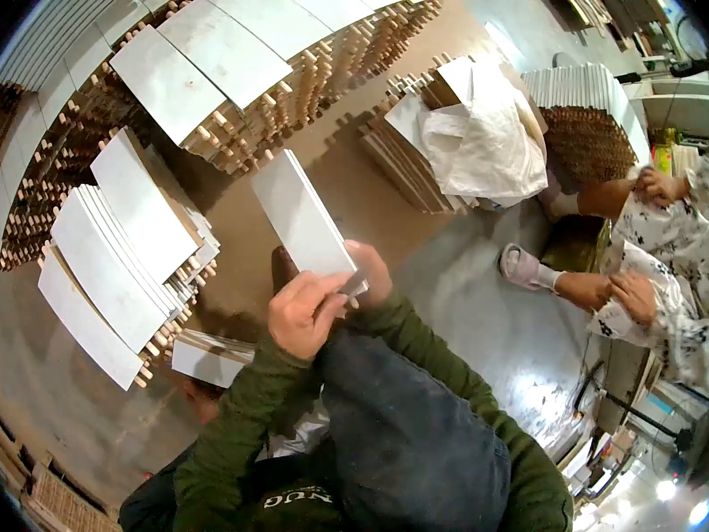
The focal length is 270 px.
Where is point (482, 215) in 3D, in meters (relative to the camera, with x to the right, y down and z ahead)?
(0.349, -0.140, 0.680)

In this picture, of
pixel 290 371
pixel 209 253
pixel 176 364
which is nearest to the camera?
pixel 290 371

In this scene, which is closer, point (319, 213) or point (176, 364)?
point (319, 213)

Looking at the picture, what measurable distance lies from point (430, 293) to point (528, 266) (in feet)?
1.09

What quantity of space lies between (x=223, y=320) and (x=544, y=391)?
1464 millimetres

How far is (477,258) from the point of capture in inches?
28.09

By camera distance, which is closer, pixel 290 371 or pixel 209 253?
pixel 290 371

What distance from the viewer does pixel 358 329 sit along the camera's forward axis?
0.33 metres

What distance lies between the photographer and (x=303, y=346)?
268 mm

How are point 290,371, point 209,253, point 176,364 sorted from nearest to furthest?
point 290,371 < point 209,253 < point 176,364

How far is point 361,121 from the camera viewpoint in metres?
0.45

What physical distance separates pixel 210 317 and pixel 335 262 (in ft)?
1.01

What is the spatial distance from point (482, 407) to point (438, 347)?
9.9 cm

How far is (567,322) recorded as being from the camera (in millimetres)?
930

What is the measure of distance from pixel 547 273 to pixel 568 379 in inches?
37.84

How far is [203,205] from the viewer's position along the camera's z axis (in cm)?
41.6

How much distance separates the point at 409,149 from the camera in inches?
15.57

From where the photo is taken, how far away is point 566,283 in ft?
1.74

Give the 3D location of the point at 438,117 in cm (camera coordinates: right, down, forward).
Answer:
(11.2, -20.0, 31.5)

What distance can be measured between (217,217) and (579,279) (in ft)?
2.64

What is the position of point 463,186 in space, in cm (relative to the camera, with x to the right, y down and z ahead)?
(15.1, -11.2, 34.8)

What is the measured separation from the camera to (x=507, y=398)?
0.94m
